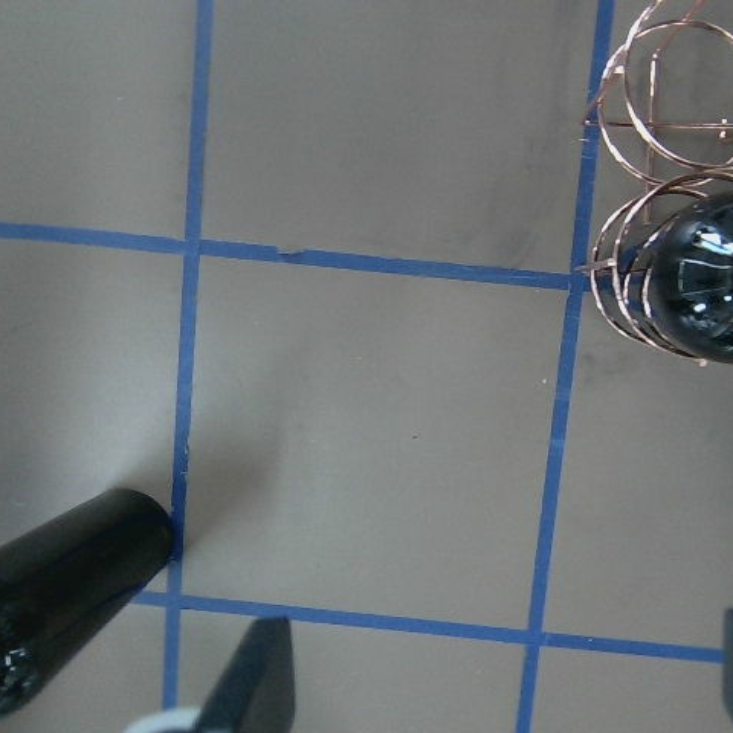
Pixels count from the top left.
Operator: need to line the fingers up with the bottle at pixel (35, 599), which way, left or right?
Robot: left
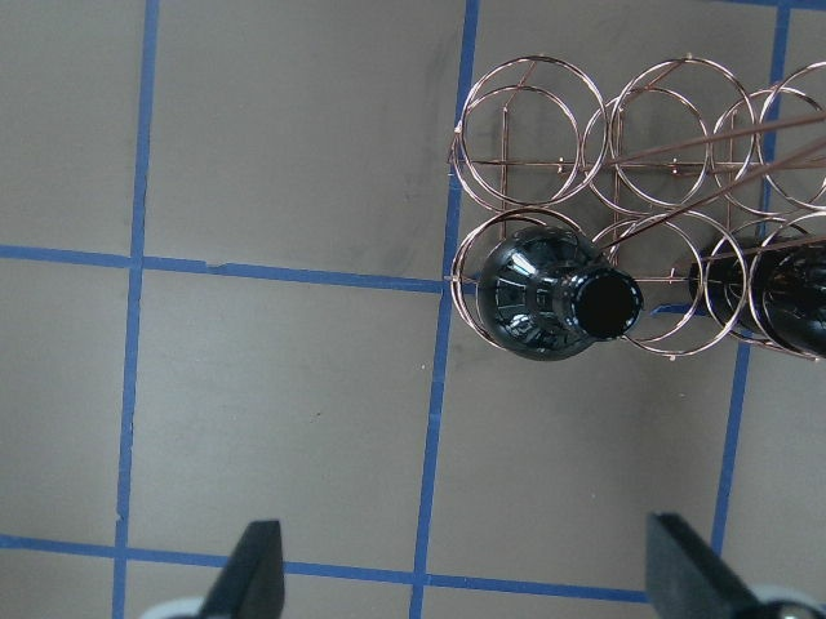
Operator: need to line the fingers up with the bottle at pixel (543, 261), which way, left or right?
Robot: right
